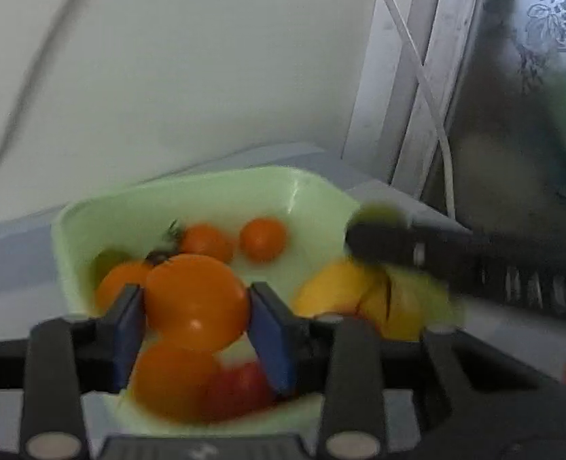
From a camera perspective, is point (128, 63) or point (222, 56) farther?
point (222, 56)

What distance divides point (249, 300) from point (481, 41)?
0.435 m

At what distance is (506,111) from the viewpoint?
0.475 metres

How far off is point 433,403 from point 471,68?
47.4cm

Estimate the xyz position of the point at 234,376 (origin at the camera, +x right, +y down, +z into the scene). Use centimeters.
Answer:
(-1.8, 5.6, 18.9)

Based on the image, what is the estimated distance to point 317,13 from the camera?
1.411ft

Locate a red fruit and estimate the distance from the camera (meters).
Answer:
(238, 391), 0.181 meters

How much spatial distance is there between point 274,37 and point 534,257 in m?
0.332

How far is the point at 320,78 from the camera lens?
47.9 centimetres

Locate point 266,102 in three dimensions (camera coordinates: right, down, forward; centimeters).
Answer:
(-1.4, -11.4, 44.8)

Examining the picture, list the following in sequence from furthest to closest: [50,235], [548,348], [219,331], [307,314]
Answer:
[50,235], [548,348], [307,314], [219,331]

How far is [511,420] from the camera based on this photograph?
0.068 meters

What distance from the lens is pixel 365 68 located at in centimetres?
51.5

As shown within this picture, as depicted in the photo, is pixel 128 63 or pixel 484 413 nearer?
pixel 484 413

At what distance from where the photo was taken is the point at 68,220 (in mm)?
251

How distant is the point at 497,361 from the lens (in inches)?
3.46

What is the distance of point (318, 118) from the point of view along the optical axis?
511 millimetres

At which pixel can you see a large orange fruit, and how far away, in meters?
(198, 306), 0.139 meters

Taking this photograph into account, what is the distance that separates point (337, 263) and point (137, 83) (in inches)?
8.22
